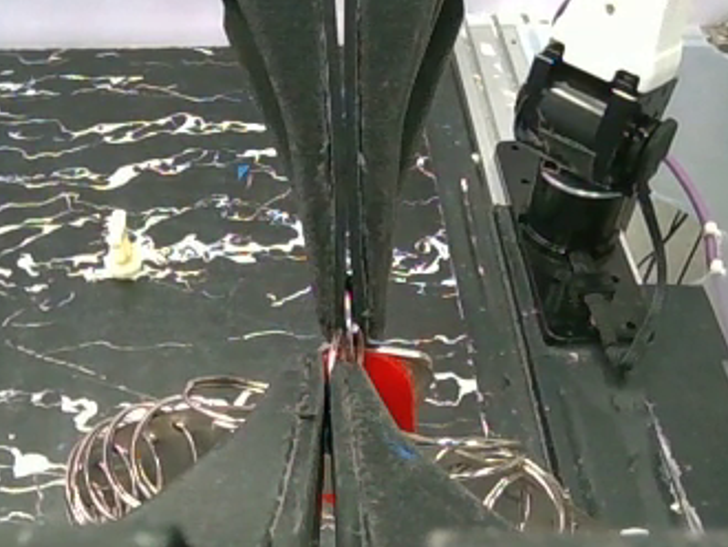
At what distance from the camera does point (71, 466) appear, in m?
0.447m.
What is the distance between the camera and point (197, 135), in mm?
676mm.
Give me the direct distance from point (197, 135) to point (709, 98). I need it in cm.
43.4cm.
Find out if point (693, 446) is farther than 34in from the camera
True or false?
False.
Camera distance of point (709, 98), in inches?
29.4in.
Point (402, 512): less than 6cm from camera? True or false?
False.
